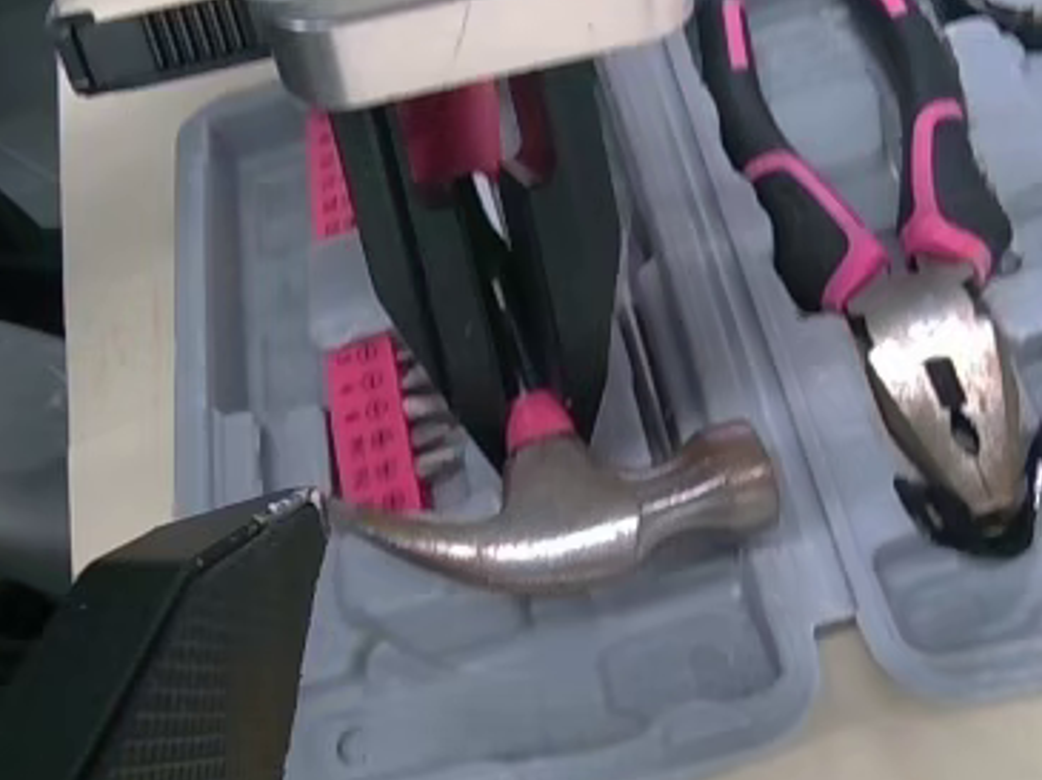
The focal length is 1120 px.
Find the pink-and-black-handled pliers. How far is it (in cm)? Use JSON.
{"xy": [937, 361], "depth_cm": 22.1}
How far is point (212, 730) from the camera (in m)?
0.074
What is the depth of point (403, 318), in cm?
18.2
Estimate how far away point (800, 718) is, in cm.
19.1
